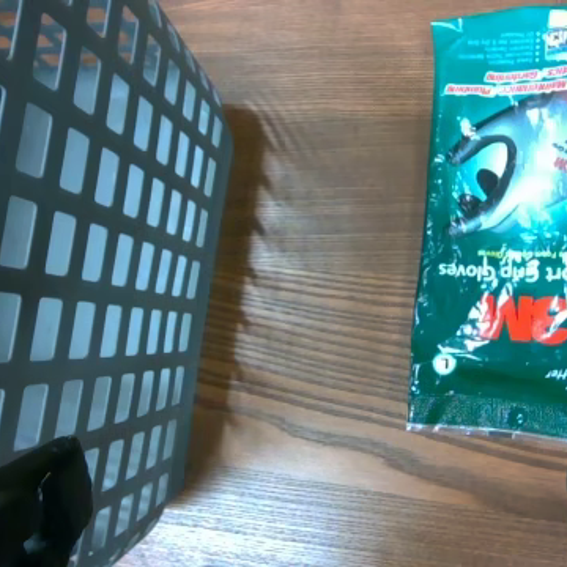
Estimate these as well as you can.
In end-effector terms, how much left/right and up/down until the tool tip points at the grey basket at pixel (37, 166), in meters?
0.116 metres left and 0.027 metres up
